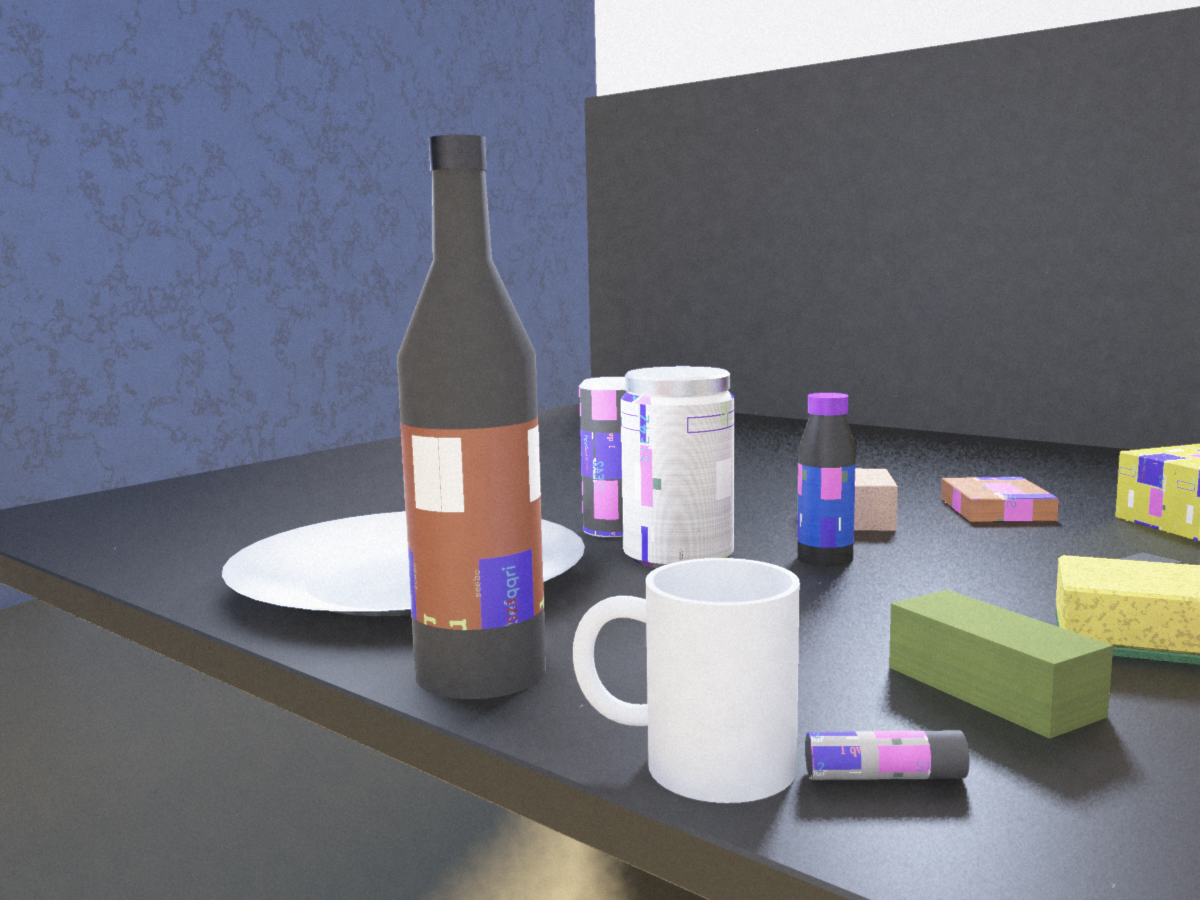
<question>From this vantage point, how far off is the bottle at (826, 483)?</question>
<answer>78.9 cm.</answer>
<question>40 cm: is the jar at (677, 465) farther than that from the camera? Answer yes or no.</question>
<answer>Yes.</answer>
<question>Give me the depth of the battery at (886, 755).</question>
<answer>46.7 cm.</answer>
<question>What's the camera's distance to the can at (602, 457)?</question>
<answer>87.1 cm.</answer>
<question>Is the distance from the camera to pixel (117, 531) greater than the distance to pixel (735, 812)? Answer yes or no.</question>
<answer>Yes.</answer>
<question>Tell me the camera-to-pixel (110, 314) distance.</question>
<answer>289.5 cm.</answer>
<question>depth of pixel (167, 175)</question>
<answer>303.5 cm.</answer>
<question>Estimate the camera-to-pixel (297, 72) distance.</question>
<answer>347.3 cm.</answer>
